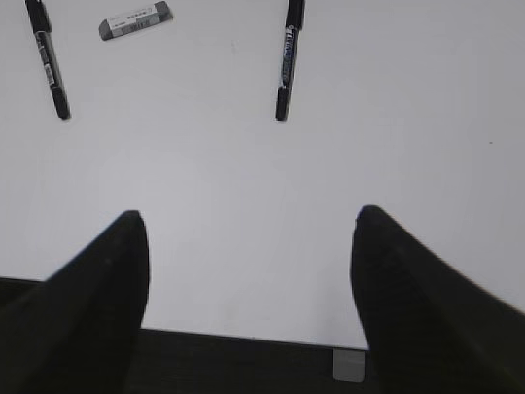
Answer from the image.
> Estimate the straight-line distance from the gripper tips to the black pen near x=42, y=27. No need to be exact.
38 centimetres
> Which side of the fingers is the eraser near x=128, y=22 on, and how far over? No need to be exact.
left 10 centimetres
> How far ahead, along the approach direction, is the eraser near x=128, y=22 from the gripper fingers? No need to be exact.
33 centimetres
